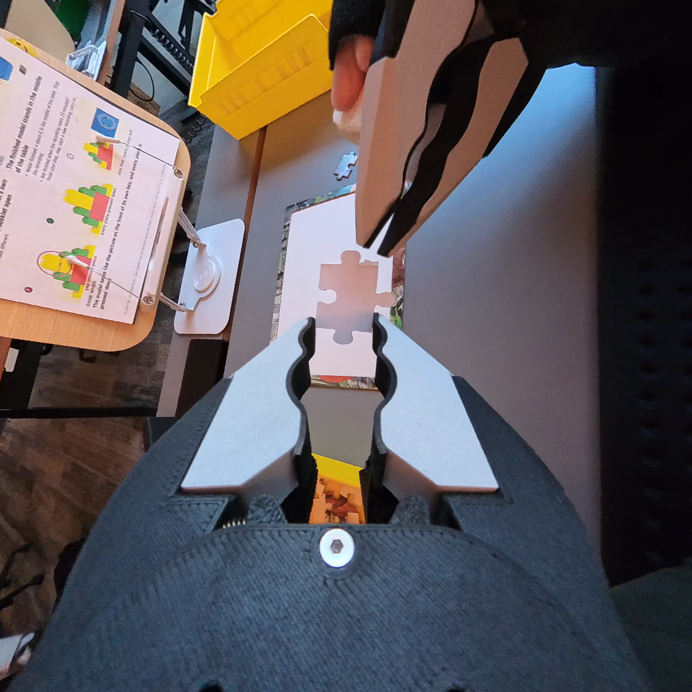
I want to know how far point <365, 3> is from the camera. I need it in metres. 0.110 m
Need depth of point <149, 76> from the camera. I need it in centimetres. 268.6 cm
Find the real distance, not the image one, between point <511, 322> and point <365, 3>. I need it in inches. 10.7 in
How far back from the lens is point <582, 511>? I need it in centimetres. 24.6 cm
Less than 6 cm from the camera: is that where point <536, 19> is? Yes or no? No
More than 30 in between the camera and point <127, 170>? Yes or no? No
